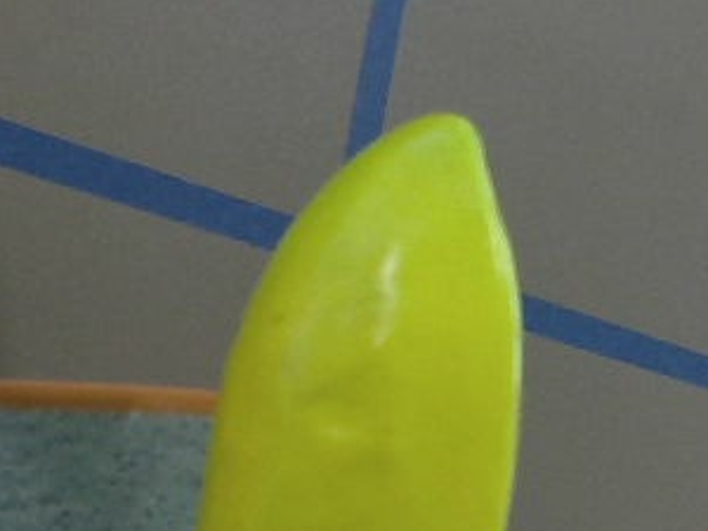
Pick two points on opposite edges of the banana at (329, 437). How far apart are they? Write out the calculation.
True size ≈ 3.7 cm
Opposite edges: (218, 418), (513, 469)
Size in pixels = √((513 - 218)² + (469 - 418)²) = 299 px
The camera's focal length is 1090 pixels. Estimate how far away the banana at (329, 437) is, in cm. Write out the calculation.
Distance = focal length · true size / size in pixels = 1090 · 3.7 / 299 = 13.5 cm
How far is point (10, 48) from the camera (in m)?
0.24
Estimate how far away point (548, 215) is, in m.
0.32
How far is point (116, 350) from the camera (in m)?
0.25
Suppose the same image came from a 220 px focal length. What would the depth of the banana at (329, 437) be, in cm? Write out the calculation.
Distance = focal length · true size / size in pixels = 220 · 3.7 / 299 = 2.7 cm
